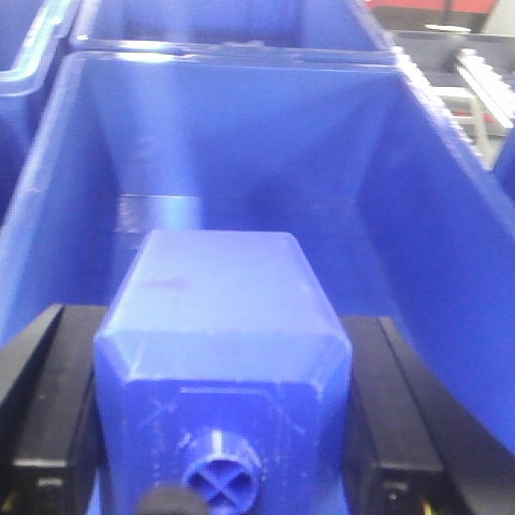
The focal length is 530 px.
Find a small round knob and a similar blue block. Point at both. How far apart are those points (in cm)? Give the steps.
Small round knob: pixel (221, 476), depth ≈ 8.2 cm
Similar blue block: pixel (219, 311), depth ≈ 9.3 cm
Difference across the image ≈ 2.4 cm
Depth difference = 9.3 − 8.2 = 1.1 cm
Total distance = √(difference across the image² + depth difference²) = √(2.4² + 1.1²) = 2.6 cm
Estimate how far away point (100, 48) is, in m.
0.54
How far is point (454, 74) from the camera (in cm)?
104.7
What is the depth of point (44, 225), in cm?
36.2
